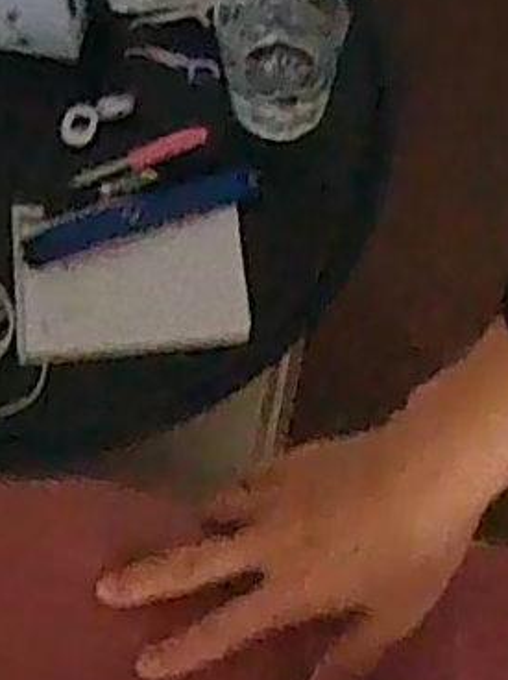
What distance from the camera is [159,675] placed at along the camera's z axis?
1.543 feet

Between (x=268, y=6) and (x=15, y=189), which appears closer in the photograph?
(x=268, y=6)

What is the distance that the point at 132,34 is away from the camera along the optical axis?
77.4 centimetres

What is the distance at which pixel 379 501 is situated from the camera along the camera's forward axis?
426mm

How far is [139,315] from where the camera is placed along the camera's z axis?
697mm

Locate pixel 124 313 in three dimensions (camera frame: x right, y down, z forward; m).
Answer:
(-0.085, -0.017, 0.699)

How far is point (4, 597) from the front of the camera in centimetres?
48.9

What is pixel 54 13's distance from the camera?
732mm

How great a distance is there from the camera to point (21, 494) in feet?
1.772

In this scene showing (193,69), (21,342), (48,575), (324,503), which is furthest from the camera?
(193,69)

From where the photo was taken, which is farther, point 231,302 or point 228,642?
point 231,302

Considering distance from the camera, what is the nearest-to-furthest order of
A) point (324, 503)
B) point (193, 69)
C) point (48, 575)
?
point (324, 503)
point (48, 575)
point (193, 69)

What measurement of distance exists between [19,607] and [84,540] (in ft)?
0.154

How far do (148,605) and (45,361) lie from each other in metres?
0.239

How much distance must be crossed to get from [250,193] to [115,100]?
4.76 inches

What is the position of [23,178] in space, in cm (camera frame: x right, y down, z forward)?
(-17.1, -12.0, 79.4)

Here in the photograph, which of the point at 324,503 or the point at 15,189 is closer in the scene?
the point at 324,503

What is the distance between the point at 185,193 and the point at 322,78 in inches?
4.66

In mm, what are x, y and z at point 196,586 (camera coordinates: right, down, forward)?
(-26, 111, 471)

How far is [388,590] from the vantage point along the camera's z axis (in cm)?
42.9

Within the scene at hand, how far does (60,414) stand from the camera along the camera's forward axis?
2.566 ft

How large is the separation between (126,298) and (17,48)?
205mm

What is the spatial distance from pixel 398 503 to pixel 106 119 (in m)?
0.424
